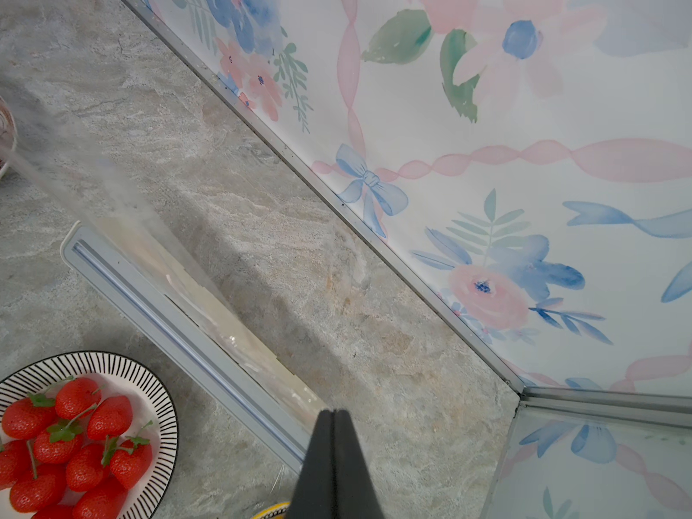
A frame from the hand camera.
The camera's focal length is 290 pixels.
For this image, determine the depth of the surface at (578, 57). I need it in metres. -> 0.256 metres
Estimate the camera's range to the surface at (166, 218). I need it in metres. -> 0.423 metres
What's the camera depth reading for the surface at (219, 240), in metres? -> 0.442 metres
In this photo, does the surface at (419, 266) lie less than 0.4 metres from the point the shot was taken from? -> No
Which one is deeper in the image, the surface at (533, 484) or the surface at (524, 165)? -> The surface at (533, 484)
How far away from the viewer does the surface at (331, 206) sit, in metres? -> 0.547 metres
